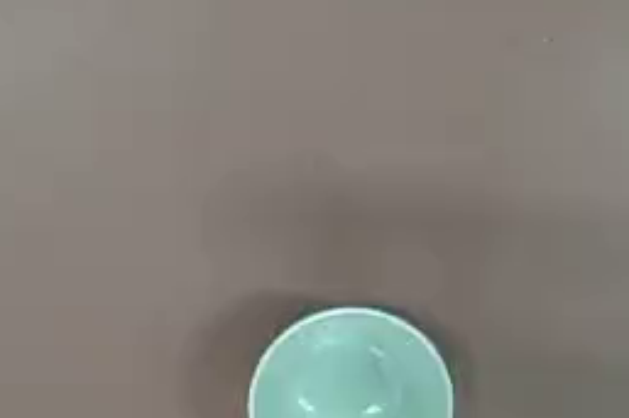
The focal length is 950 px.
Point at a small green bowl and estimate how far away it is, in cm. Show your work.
Location: (348, 392)
Edge pixels: (248, 407), (451, 407)
Size in pixels = 451 - 248 = 203 px
Actual size ≈ 12.1 cm
Depth = focal length * actual size / size in pixels = 950 * 12.1 / 203 = 56.6 cm
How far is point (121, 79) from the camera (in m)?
0.589
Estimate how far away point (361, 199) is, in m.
0.596
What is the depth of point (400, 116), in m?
0.589
